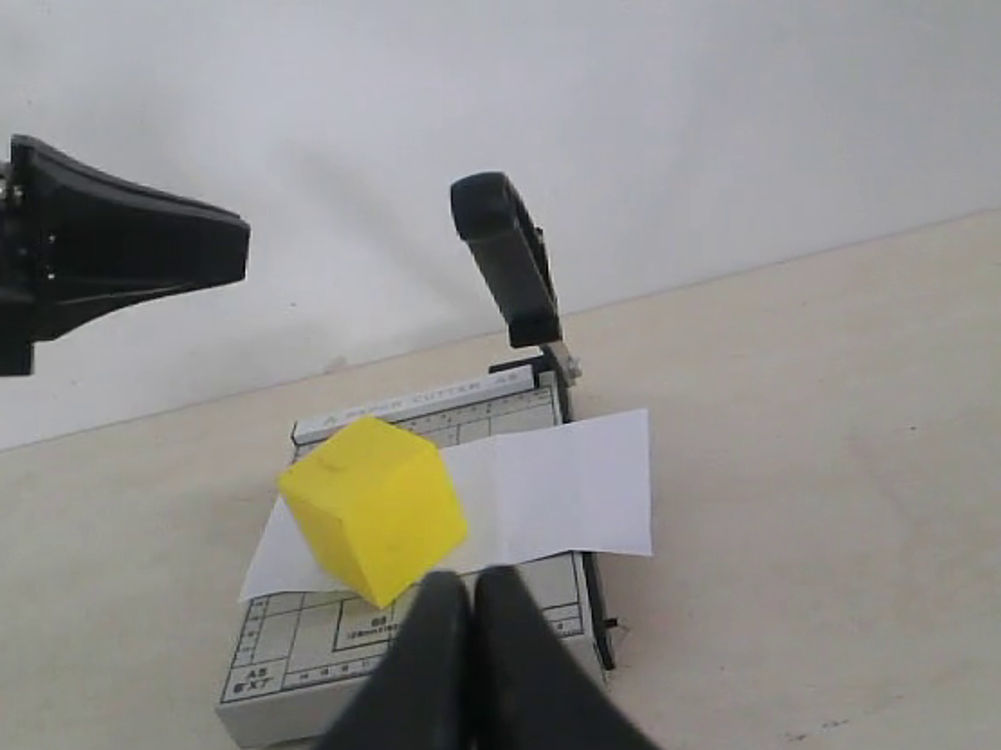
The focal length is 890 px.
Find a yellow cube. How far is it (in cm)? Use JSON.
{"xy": [372, 500], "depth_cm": 40.7}
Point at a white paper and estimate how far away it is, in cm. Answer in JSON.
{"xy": [565, 487], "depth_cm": 46.3}
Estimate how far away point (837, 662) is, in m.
0.377
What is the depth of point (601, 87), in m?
0.591
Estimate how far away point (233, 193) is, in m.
0.643
